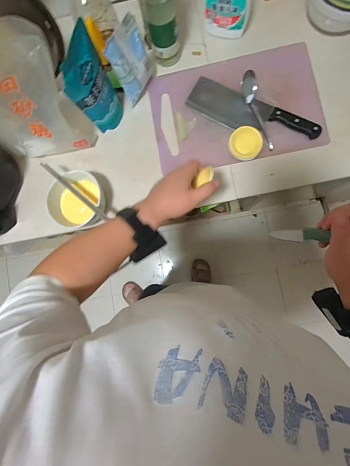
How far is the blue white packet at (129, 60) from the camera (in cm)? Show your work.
Opposite edges: (128, 13), (133, 107)
Real size across the view ≈ 19.7 cm
Size in the image = √((133 - 128)² + (107 - 13)²) = 94 px
Focal length ≈ 230 px
Depth = focal length × real size / size in the image = 230 × 19.7 / 94 = 48.2 cm
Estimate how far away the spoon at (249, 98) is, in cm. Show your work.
Opposite edges: (250, 69), (270, 151)
Real size across the view ≈ 17.7 cm
Size in the image = √((270 - 250)² + (151 - 69)²) = 84 px
Depth = focal length × real size / size in the image = 230 × 17.7 / 84 = 48.5 cm
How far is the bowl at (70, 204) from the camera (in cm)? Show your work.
Opposite edges: (46, 199), (105, 199)
Real size across the view ≈ 13.3 cm
Size in the image = 105 - 46 = 59 px
Depth = focal length × real size / size in the image = 230 × 13.3 / 59 = 51.8 cm
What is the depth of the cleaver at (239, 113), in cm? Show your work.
Opposite edges: (192, 89), (315, 139)
Real size across the view ≈ 29.0 cm
Size in the image = √((315 - 192)² + (139 - 89)²) = 133 px
Depth = focal length × real size / size in the image = 230 × 29.0 / 133 = 50.2 cm
